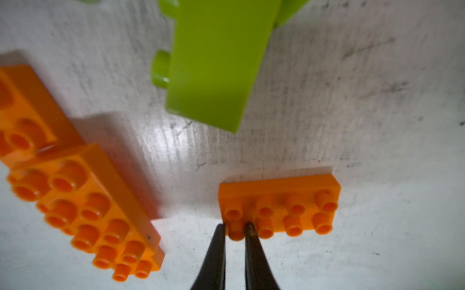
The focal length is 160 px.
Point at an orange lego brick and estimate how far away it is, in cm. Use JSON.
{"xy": [293, 206], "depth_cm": 8.5}
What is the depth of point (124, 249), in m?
0.090
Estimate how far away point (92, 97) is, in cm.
7.2
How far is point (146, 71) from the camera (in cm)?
6.8
